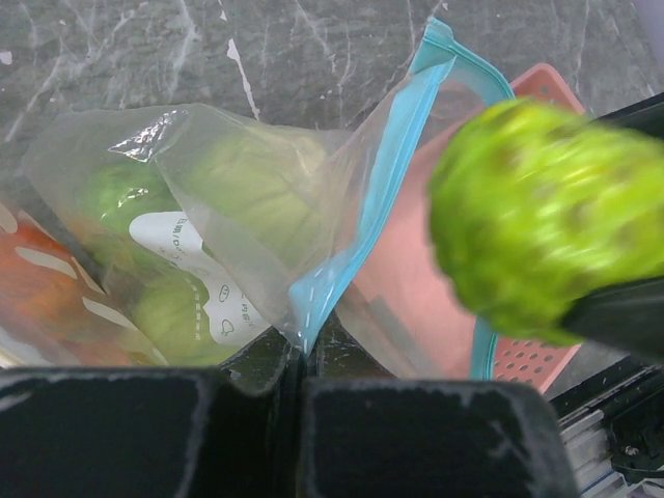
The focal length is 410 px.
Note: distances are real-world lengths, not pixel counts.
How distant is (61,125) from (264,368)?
329mm

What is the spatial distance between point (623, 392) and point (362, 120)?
16.36 inches

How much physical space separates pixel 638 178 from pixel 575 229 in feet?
0.06

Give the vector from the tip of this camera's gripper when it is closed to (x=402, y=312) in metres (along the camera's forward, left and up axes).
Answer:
(0.226, -0.064, -0.038)

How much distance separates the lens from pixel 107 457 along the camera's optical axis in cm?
3.0

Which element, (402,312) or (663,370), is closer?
(402,312)

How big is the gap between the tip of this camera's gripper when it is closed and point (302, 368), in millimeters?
66

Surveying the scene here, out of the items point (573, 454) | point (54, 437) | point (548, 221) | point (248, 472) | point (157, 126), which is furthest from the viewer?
point (573, 454)

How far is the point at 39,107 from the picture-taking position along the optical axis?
0.31m

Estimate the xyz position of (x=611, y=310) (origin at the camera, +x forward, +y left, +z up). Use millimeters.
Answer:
(98, -68, -14)

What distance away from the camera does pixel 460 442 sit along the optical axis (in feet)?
0.10

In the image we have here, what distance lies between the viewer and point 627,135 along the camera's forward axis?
0.10 m

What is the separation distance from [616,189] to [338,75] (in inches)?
13.98

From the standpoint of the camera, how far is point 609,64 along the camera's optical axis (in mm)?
544

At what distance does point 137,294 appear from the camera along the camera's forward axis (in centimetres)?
28.0

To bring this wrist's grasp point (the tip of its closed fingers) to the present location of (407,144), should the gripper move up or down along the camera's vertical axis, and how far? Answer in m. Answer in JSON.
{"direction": "up", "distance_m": 0.049}

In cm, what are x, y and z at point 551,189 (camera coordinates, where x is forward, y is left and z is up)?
(9.7, -5.3, 1.5)

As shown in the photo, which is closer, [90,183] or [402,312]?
[90,183]

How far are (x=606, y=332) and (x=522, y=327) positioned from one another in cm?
2.0

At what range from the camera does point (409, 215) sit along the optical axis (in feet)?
1.30

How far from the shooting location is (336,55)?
1.338ft

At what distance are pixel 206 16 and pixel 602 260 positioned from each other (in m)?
0.40

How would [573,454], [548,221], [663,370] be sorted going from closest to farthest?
[548,221] < [573,454] < [663,370]

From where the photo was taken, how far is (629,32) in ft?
1.87

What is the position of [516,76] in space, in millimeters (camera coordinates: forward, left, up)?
(482, -222, 210)

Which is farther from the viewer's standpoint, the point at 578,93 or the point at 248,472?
the point at 578,93

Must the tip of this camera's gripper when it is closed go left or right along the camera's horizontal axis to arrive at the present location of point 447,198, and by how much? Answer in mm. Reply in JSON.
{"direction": "right", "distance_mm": 33}
